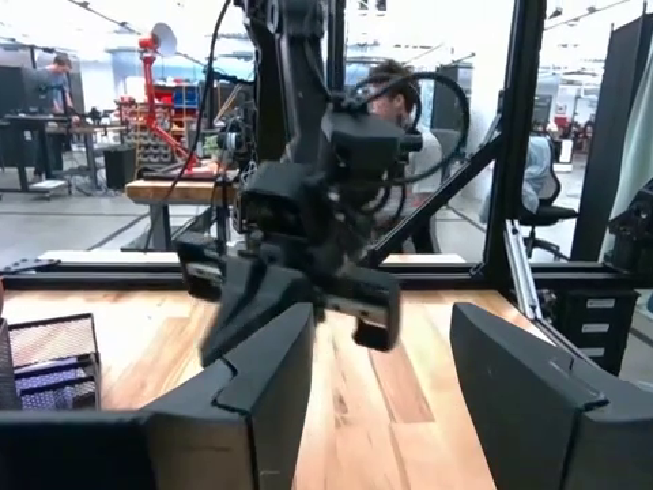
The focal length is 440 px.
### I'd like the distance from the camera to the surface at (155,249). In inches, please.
Roughly 66.0 inches.

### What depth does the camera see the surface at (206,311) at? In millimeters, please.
Maybe 588 millimeters.

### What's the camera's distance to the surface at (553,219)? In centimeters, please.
Roughly 321.4 centimeters.

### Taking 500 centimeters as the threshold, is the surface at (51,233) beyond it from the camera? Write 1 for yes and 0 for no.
0

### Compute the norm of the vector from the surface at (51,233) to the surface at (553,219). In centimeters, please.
About 390.6 centimeters apart.

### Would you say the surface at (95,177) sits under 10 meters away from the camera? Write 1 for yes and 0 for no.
1

